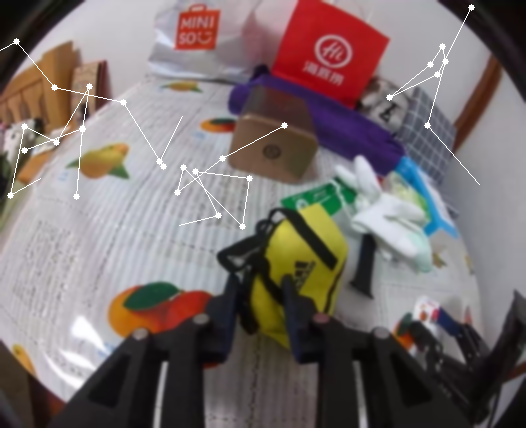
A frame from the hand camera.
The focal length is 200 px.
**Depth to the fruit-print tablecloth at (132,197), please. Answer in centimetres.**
15.0 cm.

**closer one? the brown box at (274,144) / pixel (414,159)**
The brown box at (274,144).

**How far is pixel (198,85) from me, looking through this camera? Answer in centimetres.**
30.8 cm.

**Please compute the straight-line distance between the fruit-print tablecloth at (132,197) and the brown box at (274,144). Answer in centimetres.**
13.8 cm.

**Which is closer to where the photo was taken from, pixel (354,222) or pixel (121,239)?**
Pixel (121,239).

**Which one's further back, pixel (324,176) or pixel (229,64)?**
Pixel (229,64).

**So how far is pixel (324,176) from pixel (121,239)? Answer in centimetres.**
23.9 cm.

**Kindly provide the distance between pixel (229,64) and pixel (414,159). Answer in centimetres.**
51.6 cm.

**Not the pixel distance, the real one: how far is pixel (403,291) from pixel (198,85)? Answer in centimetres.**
46.8 cm.

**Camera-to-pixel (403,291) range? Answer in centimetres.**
18.3 cm.

